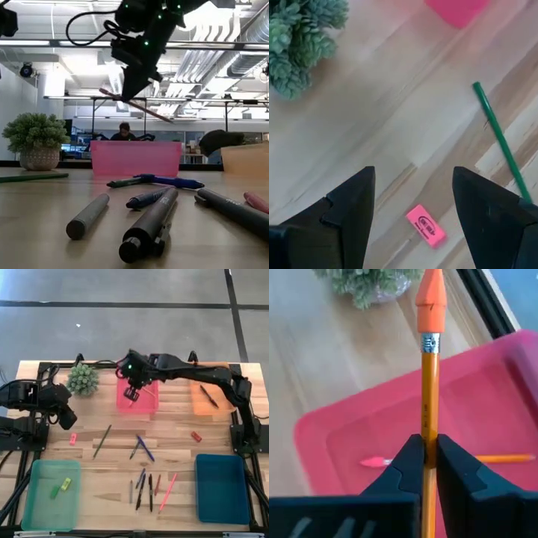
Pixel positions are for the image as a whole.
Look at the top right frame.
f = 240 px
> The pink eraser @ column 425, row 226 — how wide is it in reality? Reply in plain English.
To fit around the pink eraser @ column 425, row 226, the fingers should spread 0.021 metres.
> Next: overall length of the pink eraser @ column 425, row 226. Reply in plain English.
Measured along its longest side, the pink eraser @ column 425, row 226 is about 0.049 metres.
